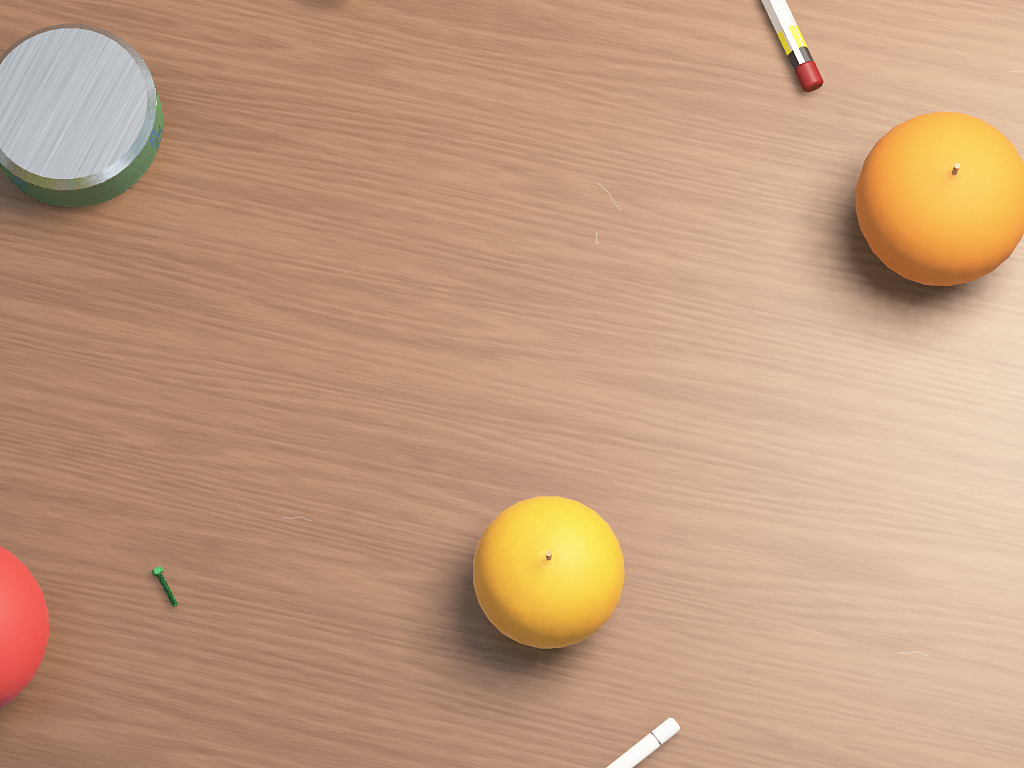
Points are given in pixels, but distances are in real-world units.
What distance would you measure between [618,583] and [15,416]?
30.3 cm

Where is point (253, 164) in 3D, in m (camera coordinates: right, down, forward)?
(-0.126, -0.107, 1.451)

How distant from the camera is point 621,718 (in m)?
1.380

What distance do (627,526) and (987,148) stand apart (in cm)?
24.4

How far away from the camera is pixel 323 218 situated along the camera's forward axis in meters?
1.443

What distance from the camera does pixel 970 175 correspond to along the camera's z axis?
53.84 inches

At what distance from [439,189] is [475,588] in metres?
0.209

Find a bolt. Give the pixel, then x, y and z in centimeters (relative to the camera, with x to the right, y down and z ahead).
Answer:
[164, 584], at (-16.3, 9.4, 139.4)

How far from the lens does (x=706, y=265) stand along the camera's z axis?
1.436 meters

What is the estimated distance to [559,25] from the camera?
1.468 m

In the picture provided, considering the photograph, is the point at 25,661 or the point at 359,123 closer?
the point at 25,661

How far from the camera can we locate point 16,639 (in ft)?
4.353

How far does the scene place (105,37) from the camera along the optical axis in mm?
1431

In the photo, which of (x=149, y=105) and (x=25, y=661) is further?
(x=149, y=105)

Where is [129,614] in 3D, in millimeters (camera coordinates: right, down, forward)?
(-180, 108, 1394)

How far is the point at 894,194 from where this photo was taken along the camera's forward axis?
54.09 inches

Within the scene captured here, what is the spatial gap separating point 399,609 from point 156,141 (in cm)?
25.7
